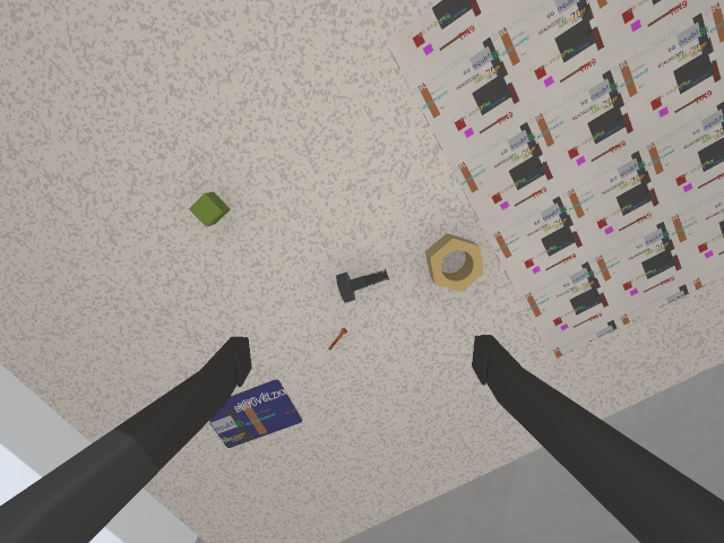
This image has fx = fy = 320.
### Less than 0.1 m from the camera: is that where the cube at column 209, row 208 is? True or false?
false

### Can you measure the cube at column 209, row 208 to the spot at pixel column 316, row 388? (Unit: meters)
Between the cube at column 209, row 208 and the spot at pixel column 316, row 388, the distance is 0.185 m.

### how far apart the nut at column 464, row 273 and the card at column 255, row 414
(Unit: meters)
The straight-line distance between the nut at column 464, row 273 and the card at column 255, row 414 is 0.239 m.

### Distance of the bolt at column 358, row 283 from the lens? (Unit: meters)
The camera depth at the bolt at column 358, row 283 is 0.258 m.

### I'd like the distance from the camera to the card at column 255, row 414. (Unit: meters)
The camera sees the card at column 255, row 414 at a depth of 0.316 m.

